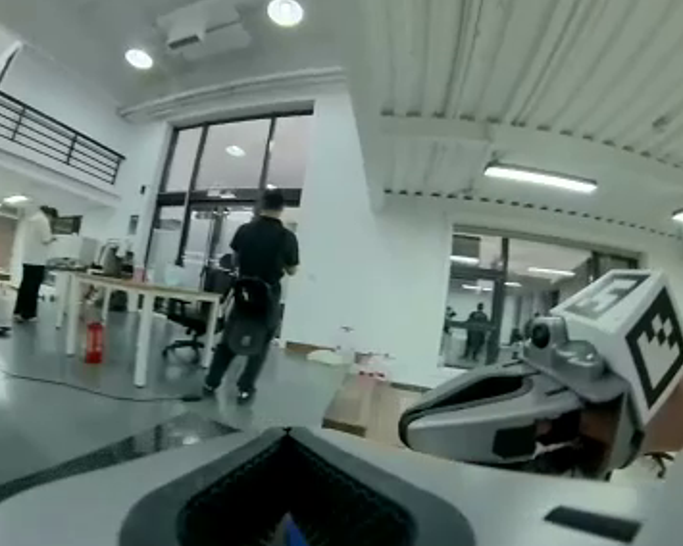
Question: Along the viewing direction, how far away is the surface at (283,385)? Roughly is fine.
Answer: ~9 feet

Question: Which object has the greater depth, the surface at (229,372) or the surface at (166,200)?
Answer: the surface at (166,200)

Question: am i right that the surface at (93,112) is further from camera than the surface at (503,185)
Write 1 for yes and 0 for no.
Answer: 1

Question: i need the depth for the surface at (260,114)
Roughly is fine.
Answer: ~18 feet

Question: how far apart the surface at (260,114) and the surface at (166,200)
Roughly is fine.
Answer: ~9 feet

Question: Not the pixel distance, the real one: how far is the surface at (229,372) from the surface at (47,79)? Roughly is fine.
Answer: ~22 feet

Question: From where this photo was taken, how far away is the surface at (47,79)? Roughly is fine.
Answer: ~11 feet

